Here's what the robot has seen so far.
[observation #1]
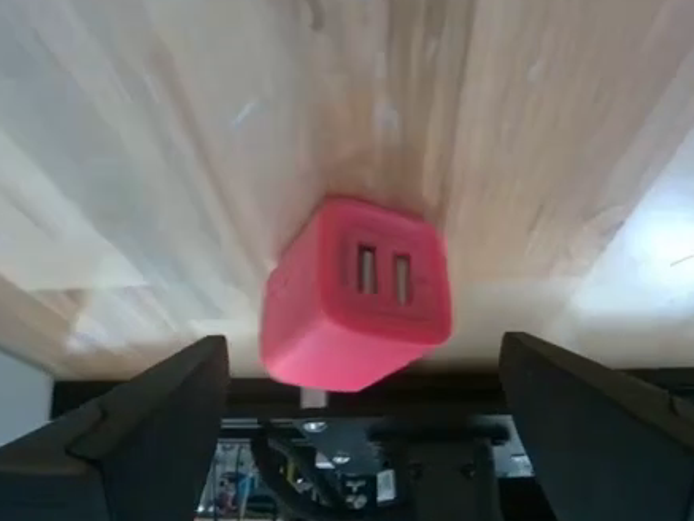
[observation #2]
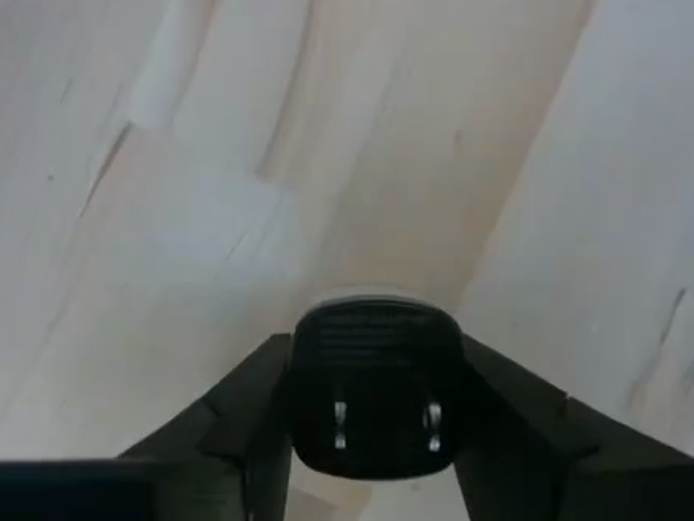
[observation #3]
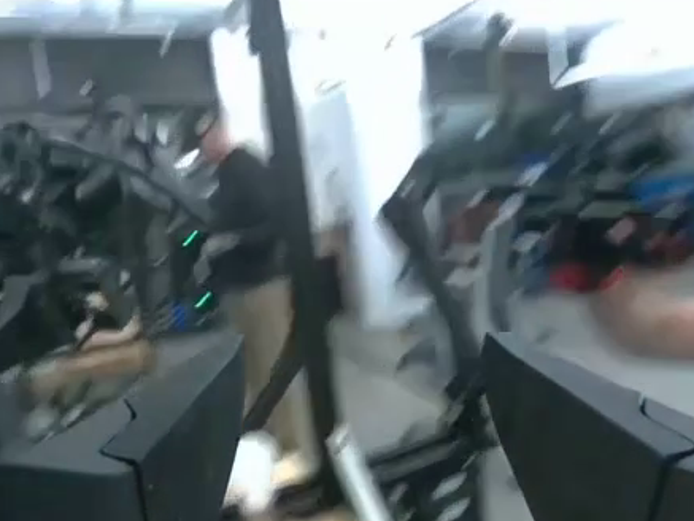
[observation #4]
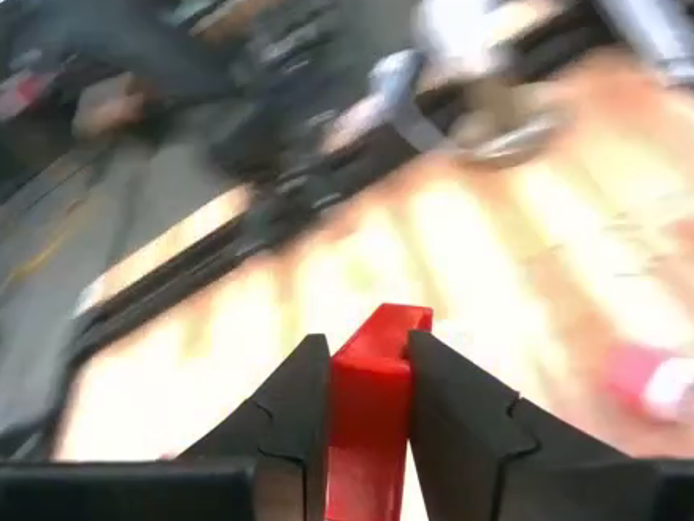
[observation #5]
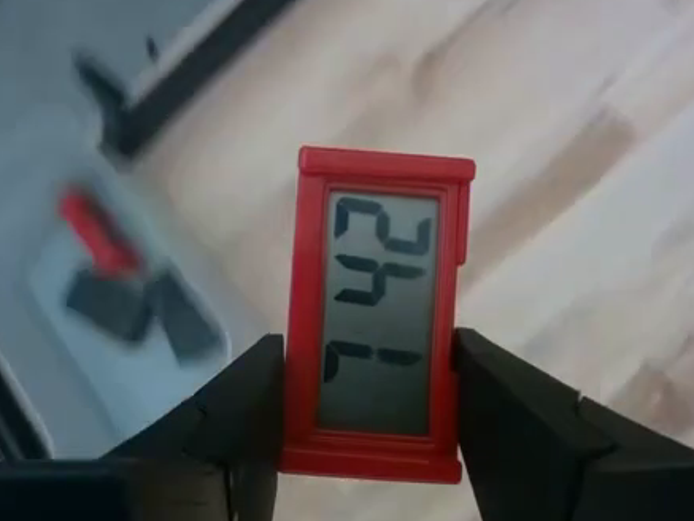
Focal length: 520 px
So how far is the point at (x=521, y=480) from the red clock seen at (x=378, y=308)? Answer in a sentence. Measured point to point, the point at (x=521, y=480) and the red clock seen at (x=378, y=308) are 3.8 cm apart.
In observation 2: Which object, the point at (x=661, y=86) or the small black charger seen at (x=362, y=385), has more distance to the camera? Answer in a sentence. Of the point at (x=661, y=86) and the small black charger seen at (x=362, y=385), the one farther from the camera is the point at (x=661, y=86).
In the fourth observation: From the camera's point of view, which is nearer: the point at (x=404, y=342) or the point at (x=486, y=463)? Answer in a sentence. For the point at (x=404, y=342) versus the point at (x=486, y=463), closer to the camera is the point at (x=486, y=463).
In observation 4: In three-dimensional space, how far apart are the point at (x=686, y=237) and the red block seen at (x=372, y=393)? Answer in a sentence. Measured point to point, the point at (x=686, y=237) and the red block seen at (x=372, y=393) are 34.2 cm apart.
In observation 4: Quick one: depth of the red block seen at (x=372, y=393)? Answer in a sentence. In camera coordinates, the red block seen at (x=372, y=393) has a depth of 9.0 cm.
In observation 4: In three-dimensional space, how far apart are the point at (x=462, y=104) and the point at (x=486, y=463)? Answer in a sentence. The real-world distance between the point at (x=462, y=104) and the point at (x=486, y=463) is approximately 54.3 cm.
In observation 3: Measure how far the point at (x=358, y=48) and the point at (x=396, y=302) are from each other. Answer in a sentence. The actual distance between the point at (x=358, y=48) and the point at (x=396, y=302) is close to 242.8 cm.
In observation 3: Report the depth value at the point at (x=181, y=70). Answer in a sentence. In camera coordinates, the point at (x=181, y=70) has a depth of 459.9 cm.
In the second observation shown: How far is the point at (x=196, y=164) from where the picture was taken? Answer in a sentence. In camera coordinates, the point at (x=196, y=164) has a depth of 11.3 cm.
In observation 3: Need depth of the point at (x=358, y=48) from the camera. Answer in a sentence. The point at (x=358, y=48) appears at a camera distance of 472.5 cm.
